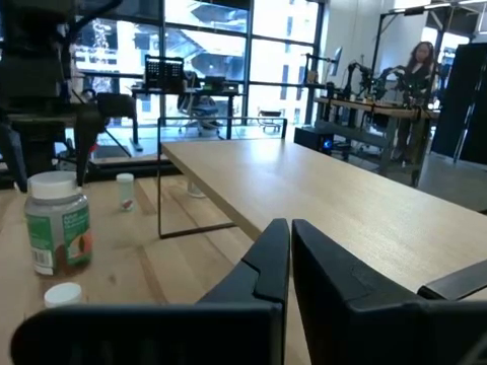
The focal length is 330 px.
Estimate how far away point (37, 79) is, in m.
0.33
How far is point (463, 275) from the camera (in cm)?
17.3
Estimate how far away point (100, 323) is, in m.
0.03
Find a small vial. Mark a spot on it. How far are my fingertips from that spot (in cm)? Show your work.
Where the fingertips would meet: pixel (296, 237), depth: about 10.9 cm
Small vial: pixel (123, 177), depth: about 54.7 cm
Ahead = object depth - fingertip depth = 54.7 - 10.9 = 43.8 cm
Right of the fingertips: about -24.6 cm
Down from the fingertips: about -2.4 cm
Straight-line distance = sqrt(ahead^2 + right^2 + down^2) = sqrt(43.8^2 + (-24.6)^2 + (-2.4)^2) = 50.3 cm
